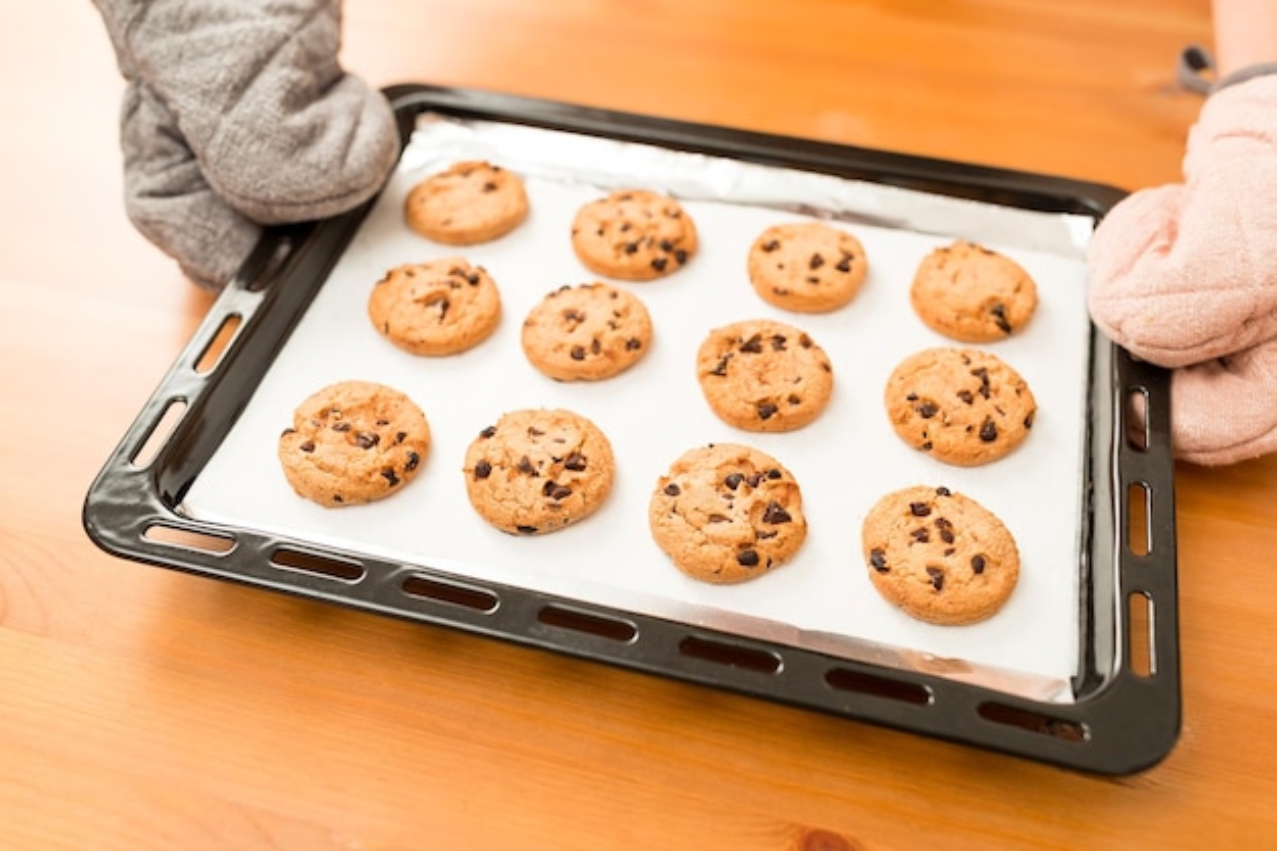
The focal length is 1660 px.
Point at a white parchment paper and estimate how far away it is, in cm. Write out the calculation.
Pixel: (684, 417)
Opposite edges: (286, 349), (1082, 460)
Span in pixels = √((1082 − 286)² + (460 − 349)²) = 804 px
Physical span ≈ 36.8 cm
Depth = focal length × physical span ÷ span in pixels = 1660 × 36.8 ÷ 804 = 76.0 cm
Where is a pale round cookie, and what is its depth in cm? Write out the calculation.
Pixel: (727, 513)
Opposite edges: (649, 507), (806, 521)
Span in pixels = √((806 − 649)² + (521 − 507)²) = 158 px
Physical span ≈ 6.7 cm
Depth = focal length × physical span ÷ span in pixels = 1660 × 6.7 ÷ 158 = 70.4 cm
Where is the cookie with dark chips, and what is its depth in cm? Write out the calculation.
Pixel: (939, 556)
Opposite edges: (865, 519), (1012, 590)
Span in pixels = √((1012 − 865)² + (590 − 519)²) = 163 px
Physical span ≈ 6.8 cm
Depth = focal length × physical span ÷ span in pixels = 1660 × 6.8 ÷ 163 = 69.3 cm
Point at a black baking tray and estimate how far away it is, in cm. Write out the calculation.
Pixel: (672, 647)
Opposite edges: (158, 394), (1169, 582)
Span in pixels = √((1169 − 158)² + (582 − 394)²) = 1028 px
Physical span ≈ 42.3 cm
Depth = focal length × physical span ÷ span in pixels = 1660 × 42.3 ÷ 1028 = 68.3 cm
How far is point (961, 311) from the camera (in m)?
0.782
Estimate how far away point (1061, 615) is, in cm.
68.3
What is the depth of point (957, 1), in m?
1.000
